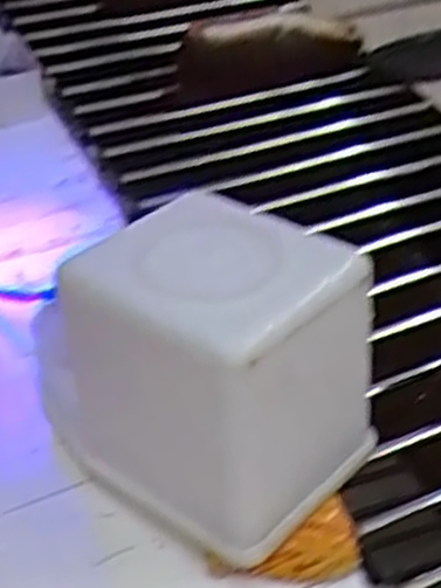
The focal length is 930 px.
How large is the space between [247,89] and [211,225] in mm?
734

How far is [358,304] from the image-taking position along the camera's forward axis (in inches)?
21.58

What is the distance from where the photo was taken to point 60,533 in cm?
60.8

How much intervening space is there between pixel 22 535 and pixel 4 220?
39.7 centimetres

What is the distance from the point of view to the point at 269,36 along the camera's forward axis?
1267 mm

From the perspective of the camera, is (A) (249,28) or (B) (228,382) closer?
(B) (228,382)

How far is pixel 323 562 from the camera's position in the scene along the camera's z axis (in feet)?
1.887

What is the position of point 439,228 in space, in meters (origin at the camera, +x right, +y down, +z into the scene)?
(0.234, -0.070, 0.991)

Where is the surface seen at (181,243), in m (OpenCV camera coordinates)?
(-0.024, -0.031, 0.585)

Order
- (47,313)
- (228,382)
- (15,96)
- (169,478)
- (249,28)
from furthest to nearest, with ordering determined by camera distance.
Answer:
(249,28)
(15,96)
(47,313)
(169,478)
(228,382)

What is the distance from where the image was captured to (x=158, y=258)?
1.910 ft

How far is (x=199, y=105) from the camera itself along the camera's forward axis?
125.0 centimetres

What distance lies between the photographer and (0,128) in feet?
3.633

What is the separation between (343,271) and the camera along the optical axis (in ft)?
1.785

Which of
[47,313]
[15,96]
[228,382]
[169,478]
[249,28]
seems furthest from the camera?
[249,28]

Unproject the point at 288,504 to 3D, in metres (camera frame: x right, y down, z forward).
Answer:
(0.042, 0.130, 0.565)

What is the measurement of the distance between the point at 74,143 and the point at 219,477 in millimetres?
665

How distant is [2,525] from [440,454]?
0.334 m

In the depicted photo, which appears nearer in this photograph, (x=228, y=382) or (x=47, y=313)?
(x=228, y=382)

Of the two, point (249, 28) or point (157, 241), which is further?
point (249, 28)

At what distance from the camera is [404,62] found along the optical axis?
1.364 m

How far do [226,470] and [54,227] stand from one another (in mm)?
452

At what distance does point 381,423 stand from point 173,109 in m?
0.616
